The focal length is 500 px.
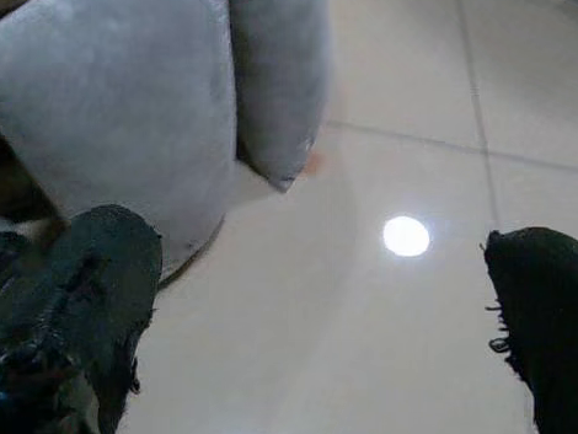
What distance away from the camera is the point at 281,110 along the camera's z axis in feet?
2.220

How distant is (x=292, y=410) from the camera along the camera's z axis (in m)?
0.649

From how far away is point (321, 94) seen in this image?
2.447 feet

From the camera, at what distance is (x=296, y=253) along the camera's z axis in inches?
29.97

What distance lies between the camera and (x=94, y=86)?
389mm

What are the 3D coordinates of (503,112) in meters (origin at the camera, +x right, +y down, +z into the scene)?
(0.427, -0.208, 0.991)

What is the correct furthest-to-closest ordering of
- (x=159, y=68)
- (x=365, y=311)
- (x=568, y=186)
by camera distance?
(x=568, y=186) > (x=365, y=311) > (x=159, y=68)

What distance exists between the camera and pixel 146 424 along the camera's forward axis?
61.5 centimetres

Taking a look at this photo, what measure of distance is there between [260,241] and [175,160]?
0.970 ft

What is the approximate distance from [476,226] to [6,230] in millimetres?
689

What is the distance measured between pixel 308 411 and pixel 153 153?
393mm

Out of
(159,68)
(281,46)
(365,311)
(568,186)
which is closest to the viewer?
(159,68)

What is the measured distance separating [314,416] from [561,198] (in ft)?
1.941

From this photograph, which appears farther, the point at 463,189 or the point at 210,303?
the point at 463,189

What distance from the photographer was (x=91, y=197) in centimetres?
45.1

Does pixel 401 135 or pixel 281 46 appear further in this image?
pixel 401 135

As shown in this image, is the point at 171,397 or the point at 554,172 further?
the point at 554,172

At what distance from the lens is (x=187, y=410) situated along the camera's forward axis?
24.78 inches

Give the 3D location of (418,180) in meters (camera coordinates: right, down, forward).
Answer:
(0.224, -0.064, 0.869)

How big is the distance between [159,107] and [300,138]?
0.345 meters

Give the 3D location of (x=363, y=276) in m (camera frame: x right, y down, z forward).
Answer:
(0.112, 0.089, 0.763)

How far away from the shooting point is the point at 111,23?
38.9 centimetres

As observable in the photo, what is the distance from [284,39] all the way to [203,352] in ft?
1.347
